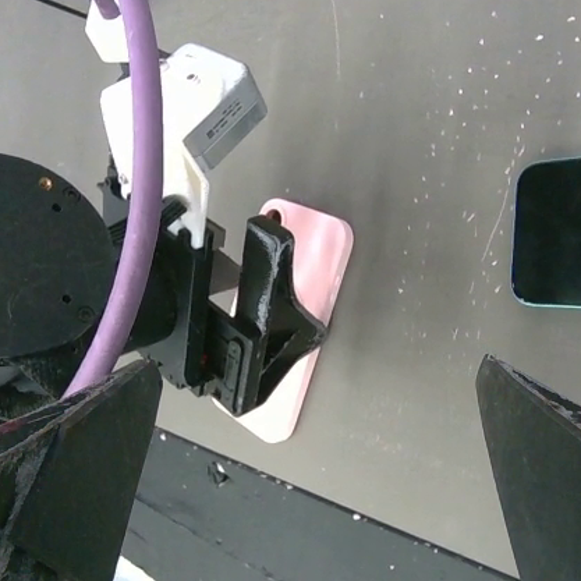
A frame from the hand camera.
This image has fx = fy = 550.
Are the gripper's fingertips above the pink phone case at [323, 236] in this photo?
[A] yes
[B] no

[B]

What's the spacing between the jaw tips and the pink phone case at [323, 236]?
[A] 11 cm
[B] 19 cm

[B]

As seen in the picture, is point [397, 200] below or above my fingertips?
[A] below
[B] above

[B]

